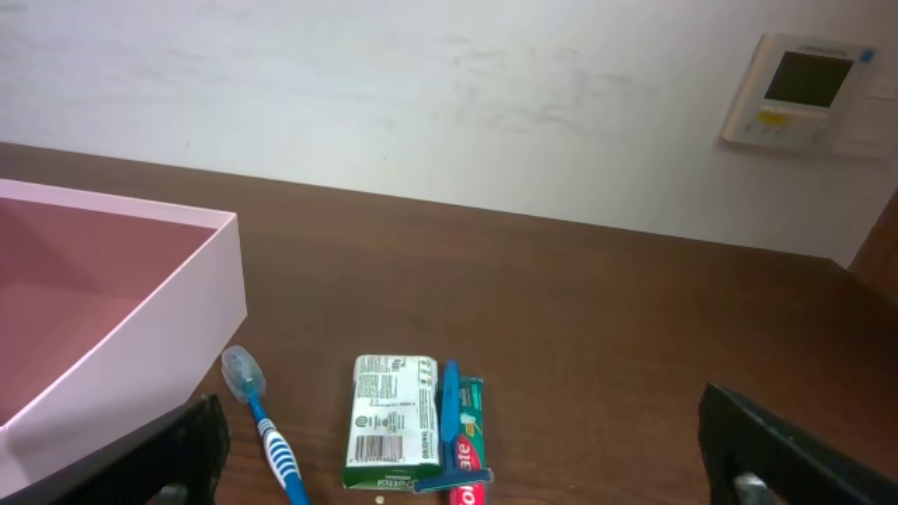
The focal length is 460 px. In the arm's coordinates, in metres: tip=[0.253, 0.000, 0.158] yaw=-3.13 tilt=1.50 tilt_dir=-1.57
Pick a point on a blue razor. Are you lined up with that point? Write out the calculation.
Blue razor: pixel (449, 408)
Where the gripper would land if lowered vertically: below the image
Offset right in the image ~ 0.022 m
Offset up in the image ~ 0.132 m
Image right, in the arm's axes = (cos(yaw), sin(yaw)) = (cos(-3.13), sin(-3.13)) = (-1.000, -0.012)
Image up, in the arm's axes = (-sin(yaw), cos(yaw)) = (0.012, -1.000)
Move = offset right * image right + offset up * image up = 0.022 * (-1.000, -0.012) + 0.132 * (0.012, -1.000) = (-0.020, -0.132) m
New position = tip + move = (0.253, 0.000) + (-0.020, -0.132) = (0.233, -0.132) m
Length of the move = sqrt((-0.020)**2 + (-0.132)**2) = 0.134 m
Lined up (within 0.02 m)? 0.134 >= 0.02, so no
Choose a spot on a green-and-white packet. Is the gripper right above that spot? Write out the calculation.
Green-and-white packet: pixel (396, 422)
Where the gripper would land if lowered vertically: below the image
Offset right in the image ~ -0.010 m
Offset up in the image ~ 0.114 m
Image right, in the arm's axes = (cos(yaw), sin(yaw)) = (cos(-3.13), sin(-3.13)) = (-1.000, -0.012)
Image up, in the arm's axes = (-sin(yaw), cos(yaw)) = (0.012, -1.000)
Move = offset right * image right + offset up * image up = -0.010 * (-1.000, -0.012) + 0.114 * (0.012, -1.000) = (0.011, -0.114) m
New position = tip + move = (0.253, 0.000) + (0.011, -0.114) = (0.264, -0.114) m
Length of the move = sqrt(0.011**2 + (-0.114)**2) = 0.115 m
Lined up (within 0.02 m)? 0.115 >= 0.02, so no
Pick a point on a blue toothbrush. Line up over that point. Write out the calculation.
Blue toothbrush: pixel (268, 427)
Where the gripper would land if lowered vertically: below the image
Offset right in the image ~ -0.084 m
Offset up in the image ~ 0.117 m
Image right, in the arm's axes = (cos(yaw), sin(yaw)) = (cos(-3.13), sin(-3.13)) = (-1.000, -0.012)
Image up, in the arm's axes = (-sin(yaw), cos(yaw)) = (0.012, -1.000)
Move = offset right * image right + offset up * image up = -0.084 * (-1.000, -0.012) + 0.117 * (0.012, -1.000) = (0.085, -0.116) m
New position = tip + move = (0.253, 0.000) + (0.085, -0.116) = (0.338, -0.116) m
Length of the move = sqrt(0.085**2 + (-0.116)**2) = 0.144 m
Lined up before the move (within 0.02 m)? 0.144 >= 0.02, so no
